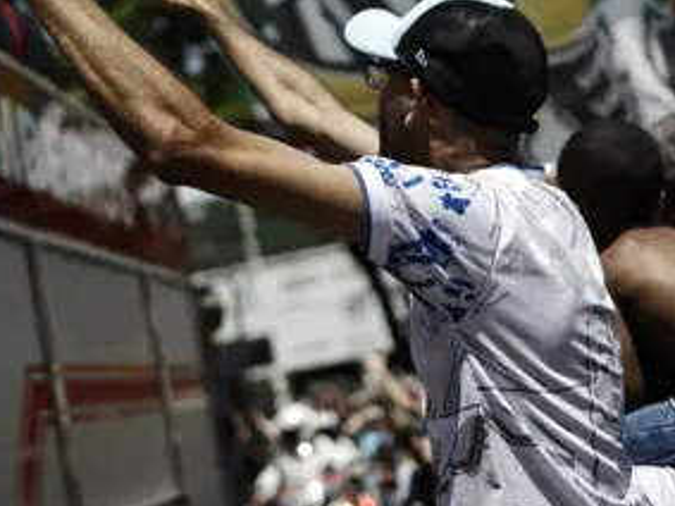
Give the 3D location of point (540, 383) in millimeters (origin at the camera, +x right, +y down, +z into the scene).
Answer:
(294, 188, 2520)

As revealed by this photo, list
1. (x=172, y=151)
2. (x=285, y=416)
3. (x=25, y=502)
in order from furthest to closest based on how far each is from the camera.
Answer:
(x=285, y=416) → (x=25, y=502) → (x=172, y=151)

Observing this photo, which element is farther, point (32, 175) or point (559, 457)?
point (32, 175)

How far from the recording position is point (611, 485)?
8.37 feet

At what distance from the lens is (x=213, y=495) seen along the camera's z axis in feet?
28.8

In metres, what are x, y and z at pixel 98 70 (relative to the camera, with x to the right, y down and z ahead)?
(-0.33, -0.25, 2.39)

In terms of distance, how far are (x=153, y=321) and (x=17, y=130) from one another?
1850 millimetres

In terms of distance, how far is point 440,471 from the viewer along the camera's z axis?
2.59 meters

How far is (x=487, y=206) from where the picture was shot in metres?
2.46

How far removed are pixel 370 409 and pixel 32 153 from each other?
15816 mm

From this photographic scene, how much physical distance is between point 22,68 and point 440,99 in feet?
13.3

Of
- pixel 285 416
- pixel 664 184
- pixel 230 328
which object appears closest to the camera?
pixel 664 184

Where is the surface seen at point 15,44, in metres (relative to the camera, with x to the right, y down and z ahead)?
(-1.49, -0.97, 7.96)

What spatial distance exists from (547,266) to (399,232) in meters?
0.28

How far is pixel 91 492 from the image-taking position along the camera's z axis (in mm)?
6186

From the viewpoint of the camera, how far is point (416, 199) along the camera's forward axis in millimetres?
2391

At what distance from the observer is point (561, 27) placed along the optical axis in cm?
915

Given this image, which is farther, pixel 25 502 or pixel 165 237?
pixel 165 237

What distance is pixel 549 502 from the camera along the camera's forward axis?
2478 millimetres

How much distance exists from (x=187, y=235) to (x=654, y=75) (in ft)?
8.63

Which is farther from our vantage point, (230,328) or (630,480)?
(230,328)

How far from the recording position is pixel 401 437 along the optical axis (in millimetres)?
14184

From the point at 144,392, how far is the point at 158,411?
25 cm
